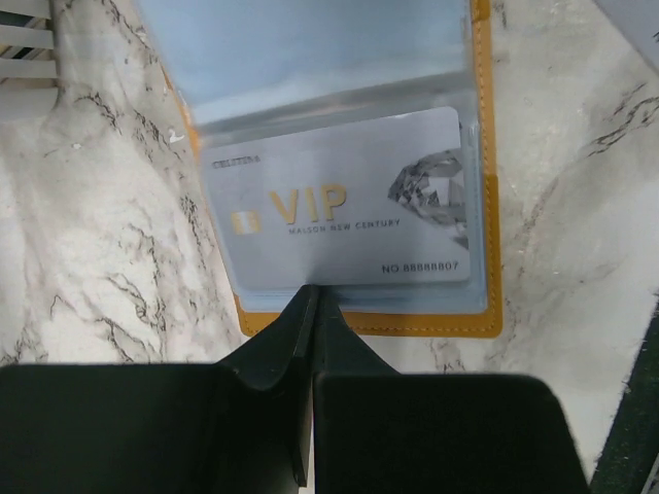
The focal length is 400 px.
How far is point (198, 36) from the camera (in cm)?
12.0
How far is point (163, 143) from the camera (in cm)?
15.3
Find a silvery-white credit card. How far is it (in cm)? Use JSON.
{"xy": [357, 203], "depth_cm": 12.2}
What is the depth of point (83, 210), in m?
0.174
